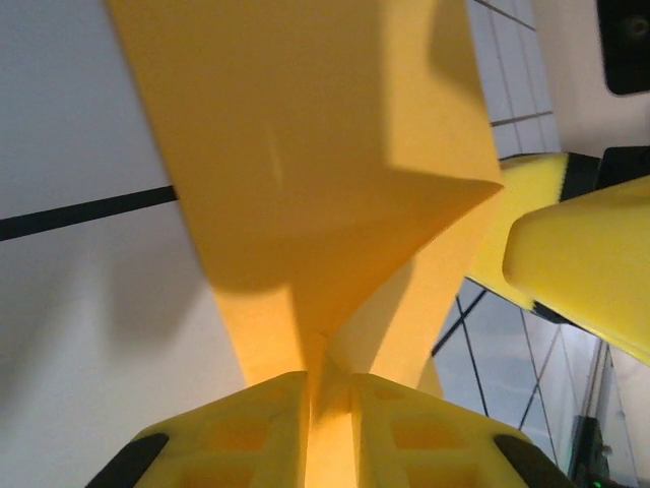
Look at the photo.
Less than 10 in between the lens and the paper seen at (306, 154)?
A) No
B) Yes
B) Yes
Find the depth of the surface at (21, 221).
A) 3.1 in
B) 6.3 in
A) 3.1 in
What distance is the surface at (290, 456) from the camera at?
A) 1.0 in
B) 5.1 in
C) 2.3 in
C) 2.3 in
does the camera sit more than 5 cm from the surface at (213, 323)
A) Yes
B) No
A) Yes
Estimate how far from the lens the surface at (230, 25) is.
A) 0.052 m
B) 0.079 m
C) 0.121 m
C) 0.121 m
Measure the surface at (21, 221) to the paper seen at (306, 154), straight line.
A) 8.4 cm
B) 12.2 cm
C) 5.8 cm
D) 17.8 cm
A) 8.4 cm
